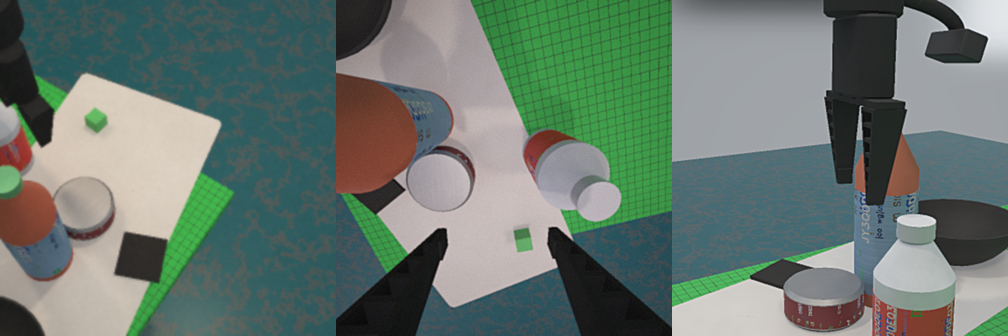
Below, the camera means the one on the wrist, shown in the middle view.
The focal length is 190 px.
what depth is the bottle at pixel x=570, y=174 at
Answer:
15 cm or so.
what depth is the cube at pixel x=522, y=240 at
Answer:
29 cm or so.
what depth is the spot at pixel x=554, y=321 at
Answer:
158 cm or so.
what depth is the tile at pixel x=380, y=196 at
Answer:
28 cm or so.
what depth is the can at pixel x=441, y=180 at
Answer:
24 cm or so.
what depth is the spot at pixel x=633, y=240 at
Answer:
136 cm or so.
